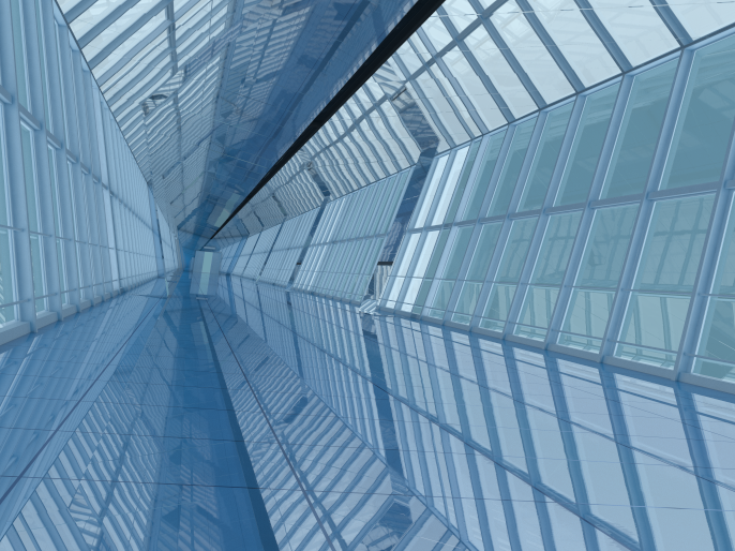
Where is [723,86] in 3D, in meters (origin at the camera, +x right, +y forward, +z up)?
(15.73, 39.20, 7.89)

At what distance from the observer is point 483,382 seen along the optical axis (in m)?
8.75

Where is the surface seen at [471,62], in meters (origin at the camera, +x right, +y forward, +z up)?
(1.49, 12.75, 2.90)

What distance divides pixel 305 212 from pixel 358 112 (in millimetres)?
43056

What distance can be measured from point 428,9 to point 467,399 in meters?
4.49

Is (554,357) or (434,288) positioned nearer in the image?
(554,357)

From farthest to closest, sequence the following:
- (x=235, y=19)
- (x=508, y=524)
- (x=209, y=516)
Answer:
(x=235, y=19) > (x=508, y=524) > (x=209, y=516)

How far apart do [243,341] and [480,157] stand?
43.3 feet

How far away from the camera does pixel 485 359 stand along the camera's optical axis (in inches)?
455

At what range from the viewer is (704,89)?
38.9 m

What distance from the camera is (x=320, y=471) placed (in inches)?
167

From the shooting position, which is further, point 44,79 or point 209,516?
point 44,79

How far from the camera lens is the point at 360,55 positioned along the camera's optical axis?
469 inches

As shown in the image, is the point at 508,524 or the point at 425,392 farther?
the point at 425,392

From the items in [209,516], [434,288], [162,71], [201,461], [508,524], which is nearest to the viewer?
[209,516]

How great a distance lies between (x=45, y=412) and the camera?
5.09 metres

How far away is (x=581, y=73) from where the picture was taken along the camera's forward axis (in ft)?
48.3

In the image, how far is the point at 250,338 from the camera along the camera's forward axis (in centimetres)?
1158

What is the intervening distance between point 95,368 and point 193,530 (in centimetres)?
422

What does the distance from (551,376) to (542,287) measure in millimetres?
24550

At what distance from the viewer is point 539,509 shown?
3.89 metres

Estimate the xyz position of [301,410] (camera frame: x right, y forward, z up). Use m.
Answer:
(-0.38, 5.98, -0.74)

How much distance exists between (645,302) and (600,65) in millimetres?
21973
